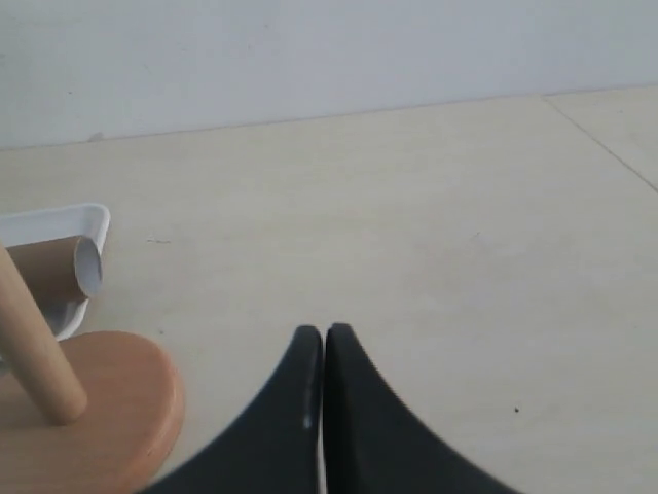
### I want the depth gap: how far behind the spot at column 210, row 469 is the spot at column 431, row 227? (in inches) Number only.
15.4

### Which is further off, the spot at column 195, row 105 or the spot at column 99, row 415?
spot at column 195, row 105

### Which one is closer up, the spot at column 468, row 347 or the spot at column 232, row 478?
spot at column 232, row 478

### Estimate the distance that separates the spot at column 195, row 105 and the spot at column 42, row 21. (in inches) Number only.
7.3

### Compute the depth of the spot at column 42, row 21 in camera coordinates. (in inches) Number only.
22.4

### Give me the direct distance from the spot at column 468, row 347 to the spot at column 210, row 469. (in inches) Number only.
12.0

